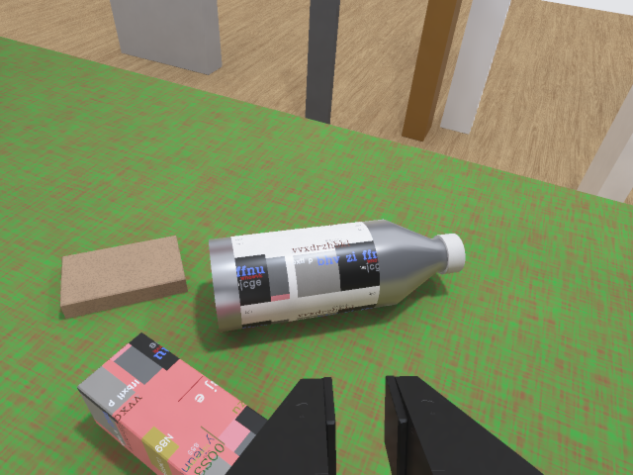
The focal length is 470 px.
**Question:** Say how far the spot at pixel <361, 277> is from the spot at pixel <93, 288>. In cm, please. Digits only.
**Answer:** 19.1

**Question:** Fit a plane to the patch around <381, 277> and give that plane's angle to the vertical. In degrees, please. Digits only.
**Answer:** 29

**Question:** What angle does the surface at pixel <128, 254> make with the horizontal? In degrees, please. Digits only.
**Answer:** 0

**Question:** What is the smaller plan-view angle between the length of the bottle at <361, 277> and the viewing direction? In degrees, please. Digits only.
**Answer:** 74

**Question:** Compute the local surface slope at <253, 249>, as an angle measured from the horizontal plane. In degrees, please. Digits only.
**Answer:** 4

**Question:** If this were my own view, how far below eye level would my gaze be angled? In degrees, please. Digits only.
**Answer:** 42

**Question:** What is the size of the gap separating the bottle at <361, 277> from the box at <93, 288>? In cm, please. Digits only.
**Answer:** 2.0

